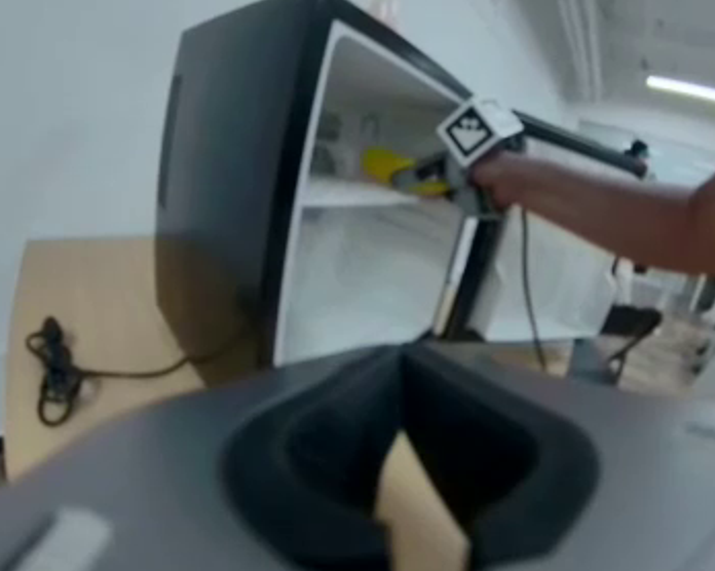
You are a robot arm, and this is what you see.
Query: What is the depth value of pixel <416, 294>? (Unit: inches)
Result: The depth is 24.5 in.
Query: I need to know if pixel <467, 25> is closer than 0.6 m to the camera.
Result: no
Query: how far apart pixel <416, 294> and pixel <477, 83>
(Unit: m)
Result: About 1.920 m apart.
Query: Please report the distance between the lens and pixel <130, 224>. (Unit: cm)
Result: It's about 77.8 cm away.
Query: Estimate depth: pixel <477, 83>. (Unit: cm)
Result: The camera is 172.7 cm from pixel <477, 83>.
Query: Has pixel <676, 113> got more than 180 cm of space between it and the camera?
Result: yes
